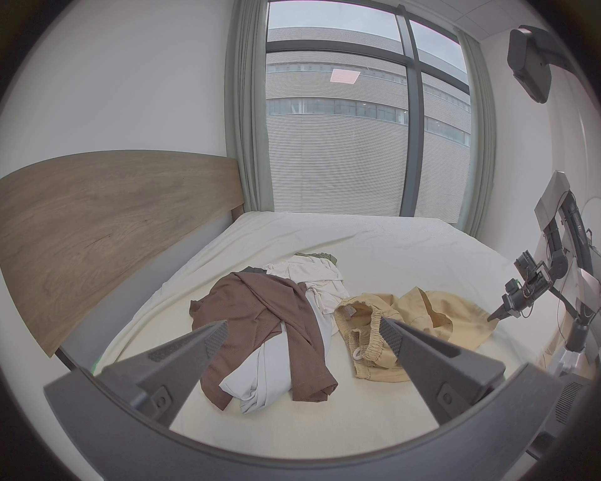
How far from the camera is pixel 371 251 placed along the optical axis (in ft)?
2.432

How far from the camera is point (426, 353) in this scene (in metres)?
0.048

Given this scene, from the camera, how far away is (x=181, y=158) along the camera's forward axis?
60.3cm

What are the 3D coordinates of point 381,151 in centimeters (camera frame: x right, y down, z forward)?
(77.5, -84.5, 132.4)

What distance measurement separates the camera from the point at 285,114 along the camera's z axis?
121.7cm

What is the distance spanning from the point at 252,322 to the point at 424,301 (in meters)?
0.442

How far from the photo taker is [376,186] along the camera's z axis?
1.450 m

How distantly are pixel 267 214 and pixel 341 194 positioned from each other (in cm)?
71.9

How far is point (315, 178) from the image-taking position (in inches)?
56.48

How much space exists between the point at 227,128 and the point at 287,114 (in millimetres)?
536

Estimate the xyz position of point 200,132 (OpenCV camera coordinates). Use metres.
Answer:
(-0.626, -0.675, 0.799)

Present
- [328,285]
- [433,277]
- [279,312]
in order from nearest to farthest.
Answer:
[279,312] < [328,285] < [433,277]

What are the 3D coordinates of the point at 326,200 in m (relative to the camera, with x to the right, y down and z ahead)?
(0.247, -0.377, 1.505)

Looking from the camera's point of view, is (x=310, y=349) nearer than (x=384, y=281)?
Yes

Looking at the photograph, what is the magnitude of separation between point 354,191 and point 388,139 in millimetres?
625

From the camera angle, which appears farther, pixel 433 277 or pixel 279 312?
pixel 433 277

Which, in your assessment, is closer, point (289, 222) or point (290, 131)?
point (289, 222)

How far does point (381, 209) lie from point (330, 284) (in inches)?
53.83

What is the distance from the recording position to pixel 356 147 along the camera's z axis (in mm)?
1320

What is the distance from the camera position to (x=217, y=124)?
980 millimetres

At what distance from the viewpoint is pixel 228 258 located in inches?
26.05

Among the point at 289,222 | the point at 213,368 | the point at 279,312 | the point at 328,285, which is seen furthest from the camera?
the point at 289,222

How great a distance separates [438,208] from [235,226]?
1975 mm
